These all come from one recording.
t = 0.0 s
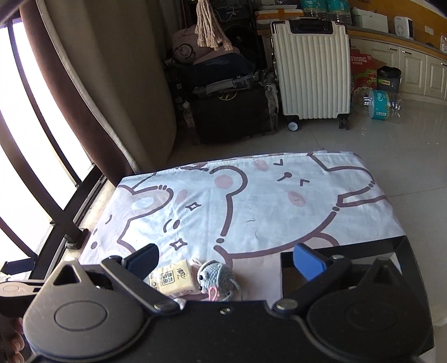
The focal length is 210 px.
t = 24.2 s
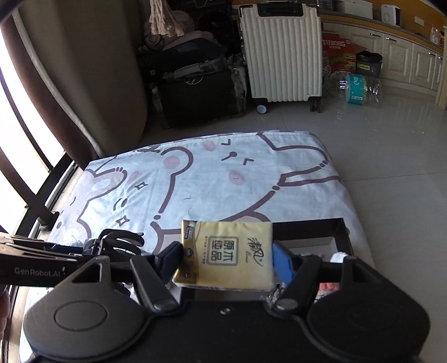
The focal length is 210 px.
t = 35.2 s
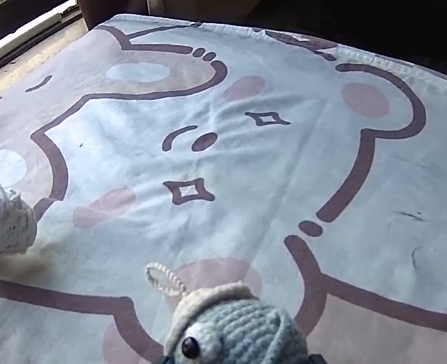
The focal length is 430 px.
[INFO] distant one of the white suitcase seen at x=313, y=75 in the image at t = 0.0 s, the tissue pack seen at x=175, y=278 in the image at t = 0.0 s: The white suitcase
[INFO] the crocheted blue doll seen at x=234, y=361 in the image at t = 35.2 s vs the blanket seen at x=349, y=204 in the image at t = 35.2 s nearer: The crocheted blue doll
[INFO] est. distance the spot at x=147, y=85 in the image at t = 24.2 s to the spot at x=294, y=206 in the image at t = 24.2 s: 1.108 metres
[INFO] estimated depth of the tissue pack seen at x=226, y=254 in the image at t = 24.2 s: 0.129 metres
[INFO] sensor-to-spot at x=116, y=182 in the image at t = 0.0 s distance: 0.641 metres
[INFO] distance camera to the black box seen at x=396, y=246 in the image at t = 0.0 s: 0.229 metres
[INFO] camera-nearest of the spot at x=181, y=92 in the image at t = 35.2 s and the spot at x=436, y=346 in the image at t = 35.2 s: The spot at x=436, y=346 in the image at t = 35.2 s
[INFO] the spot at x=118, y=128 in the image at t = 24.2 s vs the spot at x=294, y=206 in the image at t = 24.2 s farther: The spot at x=118, y=128 in the image at t = 24.2 s
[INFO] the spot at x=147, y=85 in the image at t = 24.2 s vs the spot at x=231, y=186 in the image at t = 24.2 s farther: The spot at x=147, y=85 in the image at t = 24.2 s
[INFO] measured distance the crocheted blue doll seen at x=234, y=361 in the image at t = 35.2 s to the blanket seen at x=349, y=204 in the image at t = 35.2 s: 0.178 metres
